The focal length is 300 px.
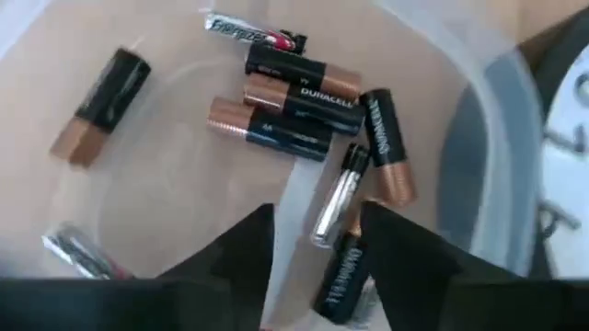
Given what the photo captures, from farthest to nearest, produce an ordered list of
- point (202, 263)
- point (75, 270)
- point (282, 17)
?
point (282, 17) → point (75, 270) → point (202, 263)

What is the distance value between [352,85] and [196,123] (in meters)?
0.069

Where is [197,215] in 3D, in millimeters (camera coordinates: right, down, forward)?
(-40, 20, 125)

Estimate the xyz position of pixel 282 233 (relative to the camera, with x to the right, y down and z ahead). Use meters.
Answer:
(-0.004, 0.028, 0.125)

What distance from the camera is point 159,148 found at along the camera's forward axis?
129mm

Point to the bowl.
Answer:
(479,83)

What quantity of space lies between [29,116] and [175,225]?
0.076m

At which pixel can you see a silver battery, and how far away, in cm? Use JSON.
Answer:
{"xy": [340, 195], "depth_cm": 12.2}

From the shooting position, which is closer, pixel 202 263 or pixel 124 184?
pixel 202 263

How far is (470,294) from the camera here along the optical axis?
0.052 meters

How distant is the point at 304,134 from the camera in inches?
4.77

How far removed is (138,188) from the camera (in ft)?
0.409

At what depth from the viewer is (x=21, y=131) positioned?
0.123 m

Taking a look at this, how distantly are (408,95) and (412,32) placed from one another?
3.4 cm

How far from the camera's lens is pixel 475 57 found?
5.86 inches

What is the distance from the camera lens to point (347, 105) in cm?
12.3

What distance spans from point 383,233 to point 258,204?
2.34 inches

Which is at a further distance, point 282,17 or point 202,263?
point 282,17

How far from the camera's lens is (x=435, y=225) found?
132 millimetres
